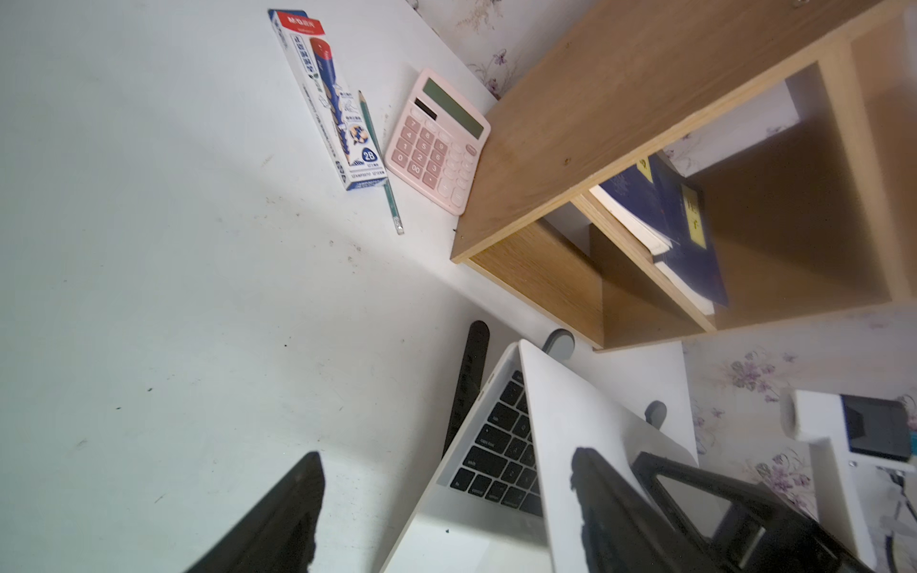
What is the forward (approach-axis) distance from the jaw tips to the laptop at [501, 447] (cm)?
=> 11.7
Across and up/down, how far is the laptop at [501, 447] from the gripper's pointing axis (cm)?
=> right 3.9, down 14.6
